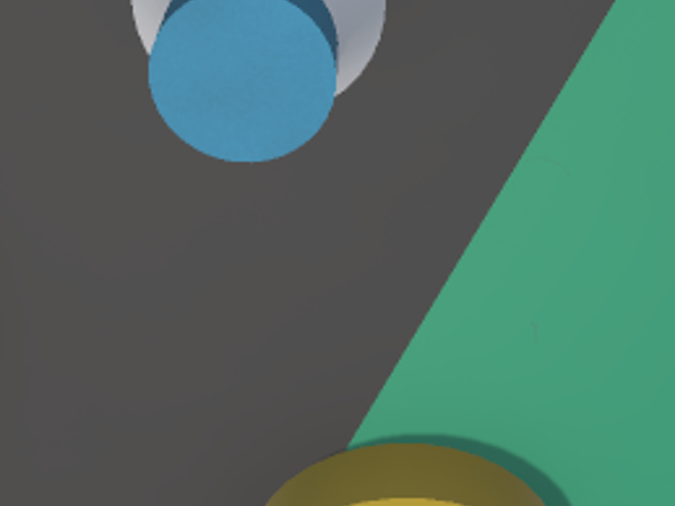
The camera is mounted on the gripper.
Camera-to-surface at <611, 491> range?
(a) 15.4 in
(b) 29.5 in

a

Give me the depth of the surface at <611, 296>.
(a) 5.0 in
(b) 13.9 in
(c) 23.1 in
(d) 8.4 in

b

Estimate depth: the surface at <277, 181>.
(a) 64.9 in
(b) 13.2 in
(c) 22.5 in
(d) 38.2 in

b

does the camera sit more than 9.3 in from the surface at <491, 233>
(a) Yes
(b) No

a

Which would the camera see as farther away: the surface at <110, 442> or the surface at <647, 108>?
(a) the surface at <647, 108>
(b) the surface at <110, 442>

b

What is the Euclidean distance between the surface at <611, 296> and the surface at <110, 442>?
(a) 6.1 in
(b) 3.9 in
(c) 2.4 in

a

